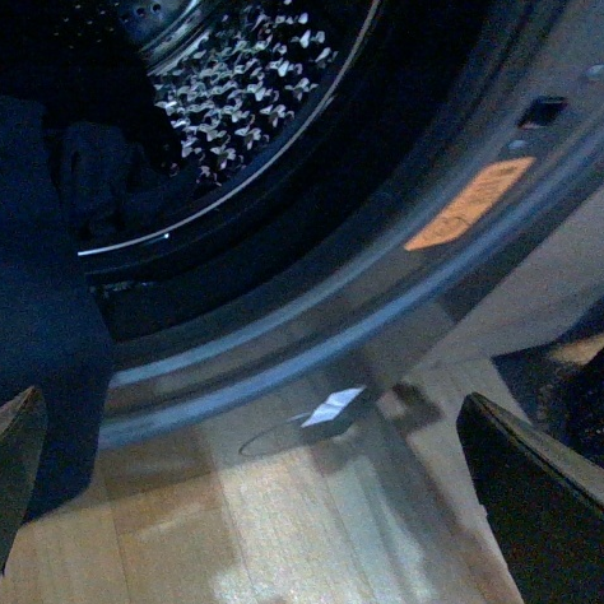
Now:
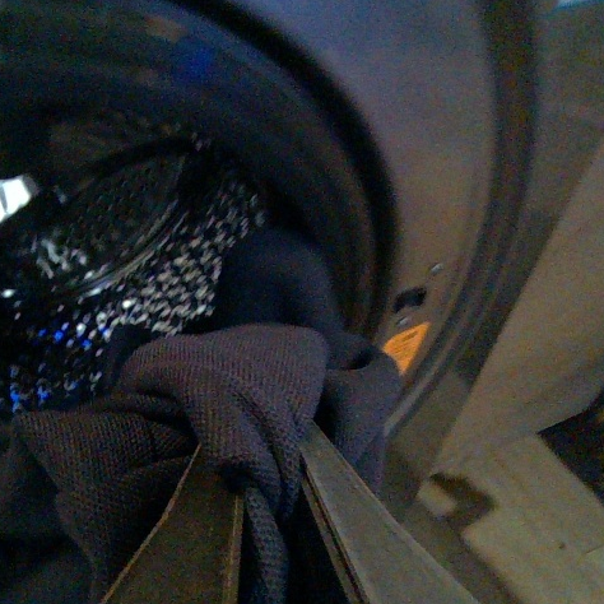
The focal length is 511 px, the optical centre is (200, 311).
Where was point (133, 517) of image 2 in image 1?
moved
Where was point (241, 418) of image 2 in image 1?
on the gripper
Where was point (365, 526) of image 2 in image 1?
on the gripper
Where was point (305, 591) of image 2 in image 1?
on the gripper
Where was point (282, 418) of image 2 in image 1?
on the gripper
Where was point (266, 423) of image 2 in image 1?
on the gripper
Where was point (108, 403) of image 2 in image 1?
on the gripper
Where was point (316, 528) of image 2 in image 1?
on the gripper
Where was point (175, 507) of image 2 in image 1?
on the gripper
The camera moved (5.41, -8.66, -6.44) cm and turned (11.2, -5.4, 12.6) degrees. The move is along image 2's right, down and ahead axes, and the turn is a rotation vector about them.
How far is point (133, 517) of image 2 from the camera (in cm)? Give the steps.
Match in image 1: it moved, so can't triangulate
Depth ≈ 7.9 cm
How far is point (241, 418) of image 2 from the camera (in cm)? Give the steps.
Match in image 1: it moves with the camera, so can't triangulate
Depth ≈ 7.7 cm
